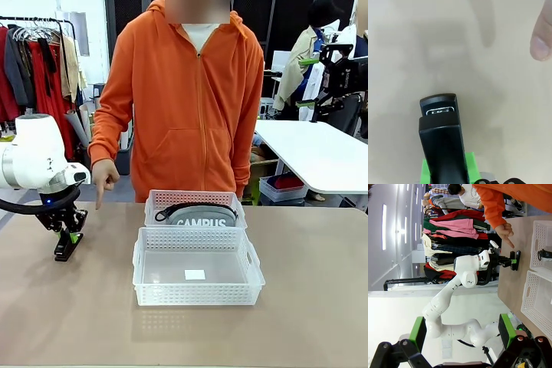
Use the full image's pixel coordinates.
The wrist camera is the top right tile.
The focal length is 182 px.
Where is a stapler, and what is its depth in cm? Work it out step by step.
Pixel: (443, 152)
Endpoints: (425, 159), (464, 152)
Apparent size = sqrt((464 - 425)^2 + (159 - 152)^2) = 40 px
Actual size: about 2.6 cm
Depth = focal length * actual size / apparent size = 182 * 2.6 / 40 = 11.8 cm
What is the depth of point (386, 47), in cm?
14.7
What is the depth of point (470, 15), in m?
0.143
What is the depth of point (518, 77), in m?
0.162
